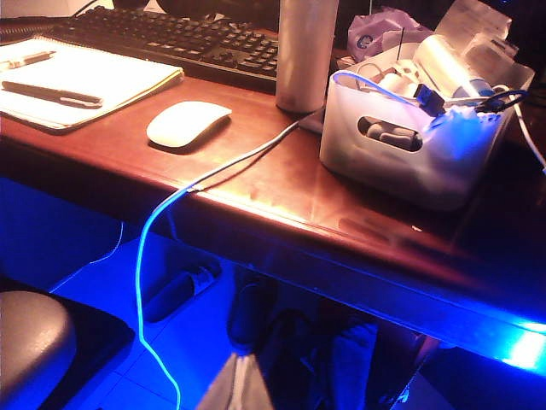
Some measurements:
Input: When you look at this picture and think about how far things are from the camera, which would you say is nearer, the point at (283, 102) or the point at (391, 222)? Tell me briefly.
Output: Should be the point at (391, 222).
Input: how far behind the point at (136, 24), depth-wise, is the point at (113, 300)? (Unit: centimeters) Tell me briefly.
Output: The gap is 54.0cm.
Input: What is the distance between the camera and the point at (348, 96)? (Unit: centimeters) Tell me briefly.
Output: About 33.4cm.
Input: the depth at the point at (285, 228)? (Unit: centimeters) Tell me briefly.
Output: Approximately 31.4cm.
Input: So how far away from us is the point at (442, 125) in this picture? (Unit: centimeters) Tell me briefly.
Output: Depth: 29.5cm.
